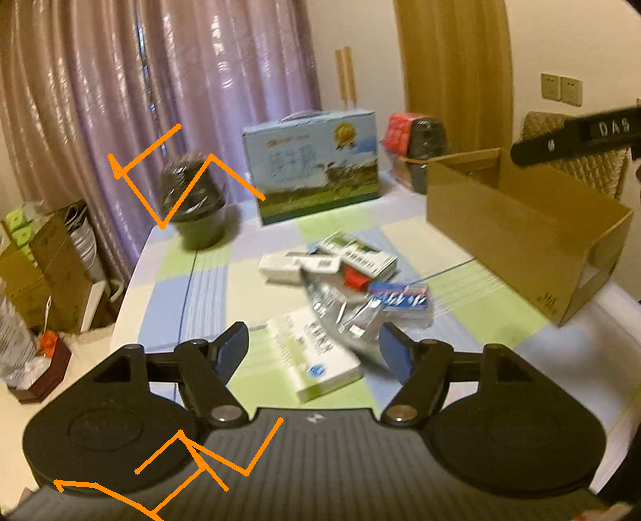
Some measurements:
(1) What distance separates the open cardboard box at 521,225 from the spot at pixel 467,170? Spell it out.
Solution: Nine inches.
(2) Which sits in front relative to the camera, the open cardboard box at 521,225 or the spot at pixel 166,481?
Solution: The spot at pixel 166,481.
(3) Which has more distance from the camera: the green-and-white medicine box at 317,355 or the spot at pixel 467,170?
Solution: The spot at pixel 467,170.
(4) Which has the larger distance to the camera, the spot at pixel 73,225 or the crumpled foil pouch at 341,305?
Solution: The spot at pixel 73,225.
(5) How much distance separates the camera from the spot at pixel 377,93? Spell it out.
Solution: Thirty-four inches.
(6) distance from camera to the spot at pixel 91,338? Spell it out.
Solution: Thirty inches.
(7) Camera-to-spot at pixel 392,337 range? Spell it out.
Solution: Five inches.
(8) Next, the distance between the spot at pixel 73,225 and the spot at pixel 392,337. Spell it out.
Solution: Fifty-eight inches.
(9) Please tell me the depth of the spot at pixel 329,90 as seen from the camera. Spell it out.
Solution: Forty-eight inches.
